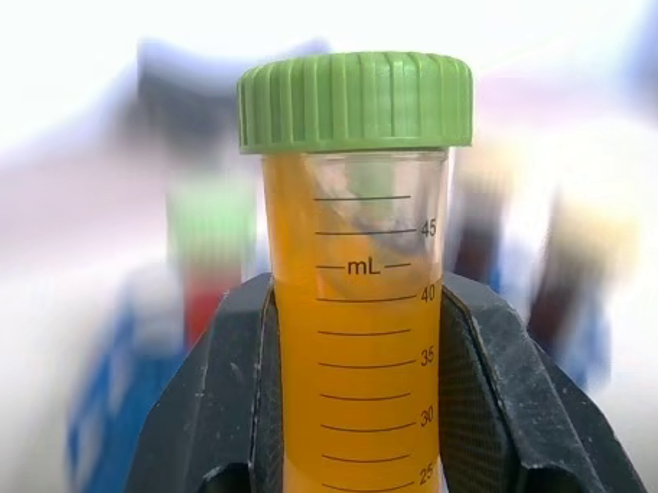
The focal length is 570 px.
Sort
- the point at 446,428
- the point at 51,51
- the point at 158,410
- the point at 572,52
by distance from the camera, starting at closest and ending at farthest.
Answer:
the point at 158,410 < the point at 446,428 < the point at 51,51 < the point at 572,52

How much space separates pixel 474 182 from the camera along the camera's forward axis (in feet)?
0.89

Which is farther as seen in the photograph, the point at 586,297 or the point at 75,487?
the point at 586,297

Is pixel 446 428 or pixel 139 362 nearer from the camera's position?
pixel 446 428

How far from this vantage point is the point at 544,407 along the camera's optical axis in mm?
64

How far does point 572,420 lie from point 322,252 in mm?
35

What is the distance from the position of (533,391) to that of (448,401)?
0.064 ft

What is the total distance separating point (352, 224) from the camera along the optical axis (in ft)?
0.25

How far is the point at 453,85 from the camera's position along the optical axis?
73 millimetres

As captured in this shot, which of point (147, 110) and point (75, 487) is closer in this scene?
point (75, 487)

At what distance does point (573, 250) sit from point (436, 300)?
177 mm

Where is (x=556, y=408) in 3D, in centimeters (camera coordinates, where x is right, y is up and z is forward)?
(2.5, -1.8, 6.4)

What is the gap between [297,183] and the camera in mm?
76

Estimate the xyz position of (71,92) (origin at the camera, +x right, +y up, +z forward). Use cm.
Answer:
(-23.7, 14.2, 51.3)

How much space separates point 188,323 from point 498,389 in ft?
0.57

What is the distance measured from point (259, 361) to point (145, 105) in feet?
1.59

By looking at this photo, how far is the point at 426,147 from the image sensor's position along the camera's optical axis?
7.3 centimetres

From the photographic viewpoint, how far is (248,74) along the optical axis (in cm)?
7.6

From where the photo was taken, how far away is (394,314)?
0.08 meters

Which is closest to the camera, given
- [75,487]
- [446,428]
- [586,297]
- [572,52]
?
[446,428]

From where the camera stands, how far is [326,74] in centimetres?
6.8

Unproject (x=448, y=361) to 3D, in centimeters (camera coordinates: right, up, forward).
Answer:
(1.7, -1.7, 8.4)
